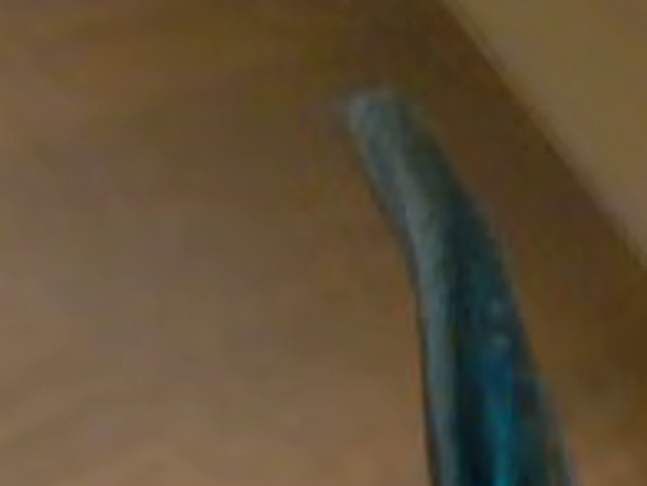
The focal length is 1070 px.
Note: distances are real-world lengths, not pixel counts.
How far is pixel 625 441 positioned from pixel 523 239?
13.3cm

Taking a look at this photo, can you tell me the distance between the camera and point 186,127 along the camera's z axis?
611mm

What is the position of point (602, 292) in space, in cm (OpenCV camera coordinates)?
(16.6, 2.9, 61.8)

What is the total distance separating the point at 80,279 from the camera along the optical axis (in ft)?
1.809

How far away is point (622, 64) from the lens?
1.961ft

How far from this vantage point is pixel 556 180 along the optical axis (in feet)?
2.148

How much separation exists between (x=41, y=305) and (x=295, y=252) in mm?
130

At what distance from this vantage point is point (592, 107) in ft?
2.073

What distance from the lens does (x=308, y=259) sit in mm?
586

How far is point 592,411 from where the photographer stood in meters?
0.577

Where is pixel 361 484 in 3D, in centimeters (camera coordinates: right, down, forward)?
(2.0, 11.8, 52.9)

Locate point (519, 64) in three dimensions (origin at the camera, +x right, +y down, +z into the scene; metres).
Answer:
(0.126, -0.113, 0.674)

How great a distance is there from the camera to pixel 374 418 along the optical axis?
21.55 inches

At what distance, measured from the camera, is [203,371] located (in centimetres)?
54.0
